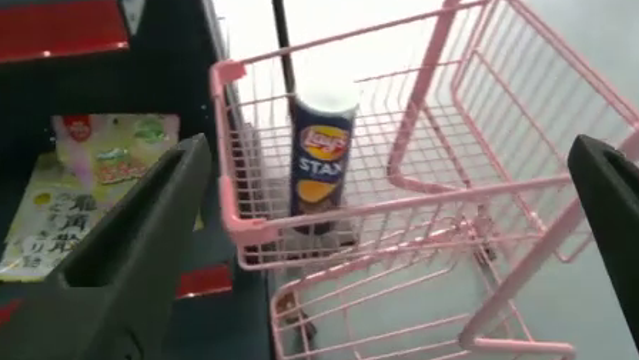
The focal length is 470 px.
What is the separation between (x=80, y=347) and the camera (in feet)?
0.227

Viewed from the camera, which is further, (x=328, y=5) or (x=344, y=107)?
(x=328, y=5)

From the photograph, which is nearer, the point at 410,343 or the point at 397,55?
the point at 410,343

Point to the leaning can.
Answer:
(321, 156)

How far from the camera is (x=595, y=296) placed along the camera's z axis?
3.956ft

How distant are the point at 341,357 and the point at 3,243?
2.307ft

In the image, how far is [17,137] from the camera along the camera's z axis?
844 mm

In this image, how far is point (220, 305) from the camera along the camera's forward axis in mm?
1071

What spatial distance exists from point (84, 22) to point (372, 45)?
1873mm

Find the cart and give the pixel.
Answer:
[381,27]

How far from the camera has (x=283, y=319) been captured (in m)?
1.091

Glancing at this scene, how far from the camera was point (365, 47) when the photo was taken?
2133 mm

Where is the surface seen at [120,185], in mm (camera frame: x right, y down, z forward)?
(-277, 7, 673)

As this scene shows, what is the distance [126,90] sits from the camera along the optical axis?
804 mm

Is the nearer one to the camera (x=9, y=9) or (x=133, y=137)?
(x=9, y=9)

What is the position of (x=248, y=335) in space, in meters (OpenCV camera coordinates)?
(-0.151, 0.336, 1.032)

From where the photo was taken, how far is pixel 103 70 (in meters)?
0.776

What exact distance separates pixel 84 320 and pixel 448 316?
3.899 feet

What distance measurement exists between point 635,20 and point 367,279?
2.055 meters
